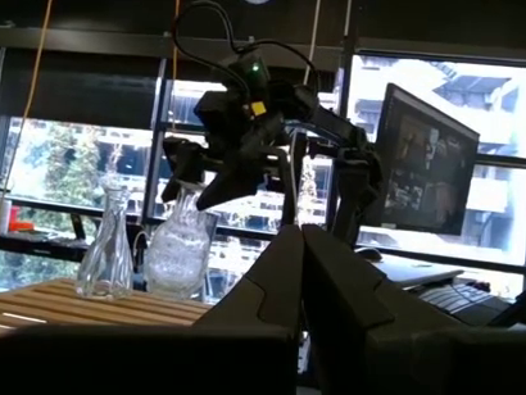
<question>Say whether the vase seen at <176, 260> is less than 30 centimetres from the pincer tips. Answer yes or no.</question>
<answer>no</answer>
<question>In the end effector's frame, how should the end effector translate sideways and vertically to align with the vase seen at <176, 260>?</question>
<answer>left by 10.7 centimetres / down by 20.9 centimetres</answer>
